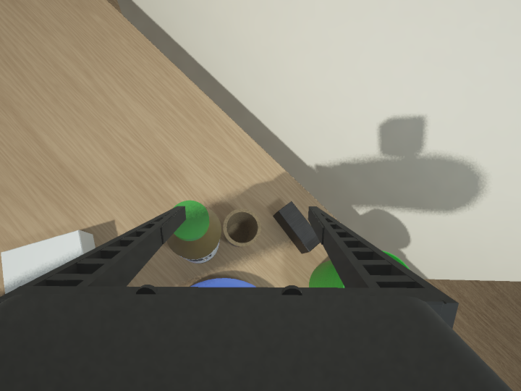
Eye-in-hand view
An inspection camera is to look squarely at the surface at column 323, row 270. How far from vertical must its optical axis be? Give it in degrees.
85
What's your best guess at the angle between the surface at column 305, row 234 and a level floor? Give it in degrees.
0
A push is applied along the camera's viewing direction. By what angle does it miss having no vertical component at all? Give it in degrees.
68
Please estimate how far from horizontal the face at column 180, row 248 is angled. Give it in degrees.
68
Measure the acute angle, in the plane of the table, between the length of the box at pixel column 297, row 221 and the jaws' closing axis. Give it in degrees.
52
